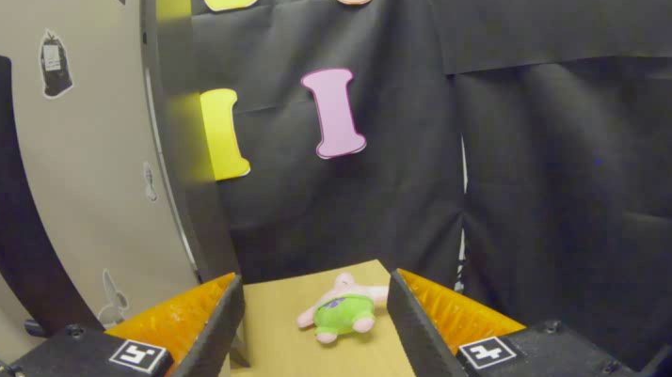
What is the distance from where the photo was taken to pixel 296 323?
2.100 ft

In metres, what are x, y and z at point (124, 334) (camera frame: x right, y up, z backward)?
(-0.073, -0.063, -0.077)

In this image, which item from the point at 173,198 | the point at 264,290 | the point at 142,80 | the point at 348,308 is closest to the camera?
the point at 142,80

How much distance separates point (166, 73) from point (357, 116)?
2.236 feet

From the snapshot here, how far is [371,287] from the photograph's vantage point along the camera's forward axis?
0.597 meters

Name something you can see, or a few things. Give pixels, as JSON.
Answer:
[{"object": "cabinet door", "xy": [80, 127]}]

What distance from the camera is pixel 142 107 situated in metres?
0.285

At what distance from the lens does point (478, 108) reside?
2.849 ft

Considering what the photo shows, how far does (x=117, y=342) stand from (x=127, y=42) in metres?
0.330

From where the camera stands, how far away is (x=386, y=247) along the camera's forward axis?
3.369ft

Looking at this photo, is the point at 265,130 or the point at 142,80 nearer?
the point at 142,80

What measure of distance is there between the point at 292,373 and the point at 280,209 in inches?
22.02

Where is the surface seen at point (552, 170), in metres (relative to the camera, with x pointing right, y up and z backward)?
(0.608, 0.039, -0.692)

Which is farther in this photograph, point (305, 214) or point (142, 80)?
point (305, 214)

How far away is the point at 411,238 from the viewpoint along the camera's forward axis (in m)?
1.036

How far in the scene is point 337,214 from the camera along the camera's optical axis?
3.179ft

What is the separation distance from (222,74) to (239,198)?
44.7cm

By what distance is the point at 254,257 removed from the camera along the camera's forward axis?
3.041 feet
